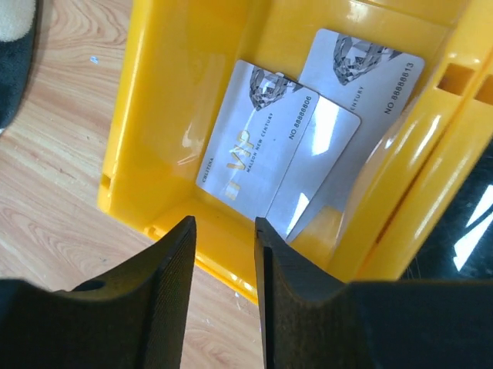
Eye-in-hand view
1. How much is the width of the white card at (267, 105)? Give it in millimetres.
Roughly 52 millimeters.
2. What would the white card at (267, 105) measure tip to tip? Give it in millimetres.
Roughly 85 millimeters.
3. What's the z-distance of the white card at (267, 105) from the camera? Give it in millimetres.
Roughly 188 millimeters.
